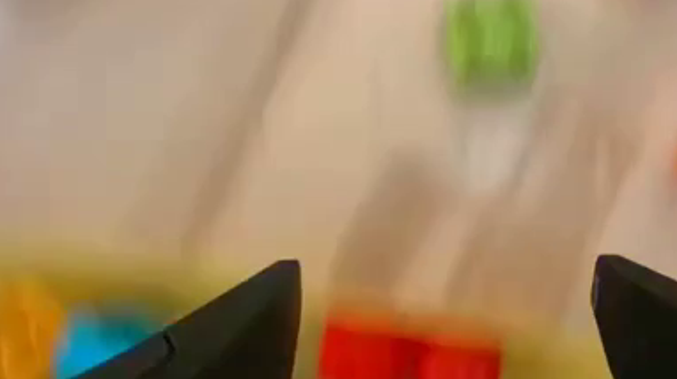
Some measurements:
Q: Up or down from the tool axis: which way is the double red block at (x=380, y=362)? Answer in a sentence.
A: For pointing at the double red block at (x=380, y=362), the required vertical shift in the gripper's frame is down.
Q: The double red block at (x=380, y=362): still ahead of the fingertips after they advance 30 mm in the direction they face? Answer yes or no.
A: yes
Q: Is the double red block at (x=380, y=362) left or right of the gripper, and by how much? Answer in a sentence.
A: Seen from the wrist camera, the double red block at (x=380, y=362) is offset from the fingertips by 1.5 cm left.
